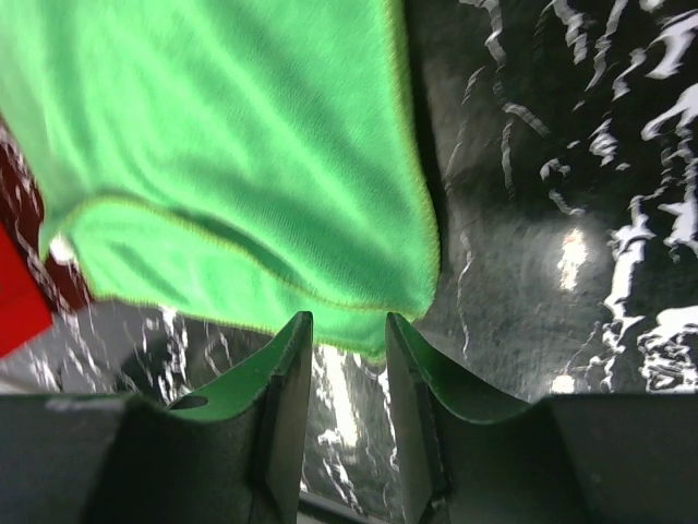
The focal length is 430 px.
1. How far is pixel [80, 298] from where the picture was taken in cm? Tell me briefly.
In camera coordinates, pixel [80, 298] has a depth of 37.6 cm.
2. Range to pixel [594, 186] in cm? Tell me briefly.
The distance from the camera to pixel [594, 186] is 15.1 cm.
3. Camera distance of pixel [237, 313] in cm? Tell me briefly.
The distance from the camera to pixel [237, 313] is 27.1 cm.
